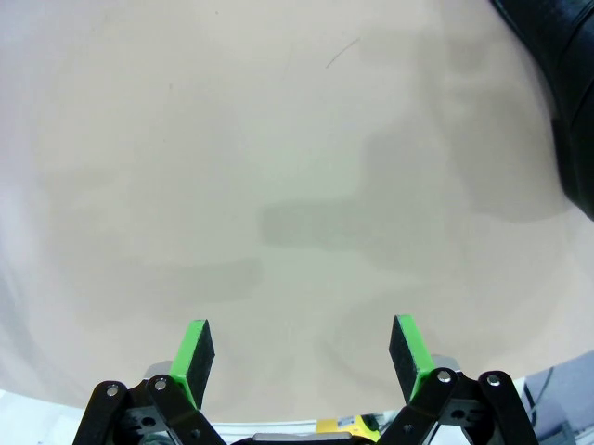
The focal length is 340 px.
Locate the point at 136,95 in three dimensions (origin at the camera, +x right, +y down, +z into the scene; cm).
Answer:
(-11.6, -9.7, 21.2)

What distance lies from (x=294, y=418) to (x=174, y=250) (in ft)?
0.708

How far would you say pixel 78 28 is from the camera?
193mm

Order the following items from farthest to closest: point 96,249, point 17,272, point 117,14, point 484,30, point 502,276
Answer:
point 17,272
point 96,249
point 502,276
point 117,14
point 484,30

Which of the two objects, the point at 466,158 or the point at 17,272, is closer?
the point at 466,158

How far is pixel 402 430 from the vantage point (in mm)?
69

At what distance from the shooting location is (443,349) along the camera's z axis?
261 millimetres

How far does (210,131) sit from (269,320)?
15.5cm

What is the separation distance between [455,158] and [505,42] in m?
0.090

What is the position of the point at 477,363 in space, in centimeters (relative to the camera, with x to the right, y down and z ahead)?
(16.7, 12.5, 26.4)

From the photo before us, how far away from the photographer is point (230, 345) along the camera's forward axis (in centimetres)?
28.6

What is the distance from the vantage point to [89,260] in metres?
0.274

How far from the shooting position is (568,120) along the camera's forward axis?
0.504ft

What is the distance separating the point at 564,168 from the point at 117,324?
42.0 centimetres

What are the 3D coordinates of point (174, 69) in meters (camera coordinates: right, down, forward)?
(-0.084, -0.109, 0.202)

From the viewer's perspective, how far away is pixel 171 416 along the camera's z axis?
7.5cm

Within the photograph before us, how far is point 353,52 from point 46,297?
39.1 centimetres

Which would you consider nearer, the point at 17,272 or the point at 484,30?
the point at 484,30

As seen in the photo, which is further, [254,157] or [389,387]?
[389,387]

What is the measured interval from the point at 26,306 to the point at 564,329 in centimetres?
60.7

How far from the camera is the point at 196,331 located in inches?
4.75

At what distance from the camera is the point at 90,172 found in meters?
0.240

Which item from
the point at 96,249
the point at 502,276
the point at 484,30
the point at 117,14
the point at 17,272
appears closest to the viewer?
the point at 484,30
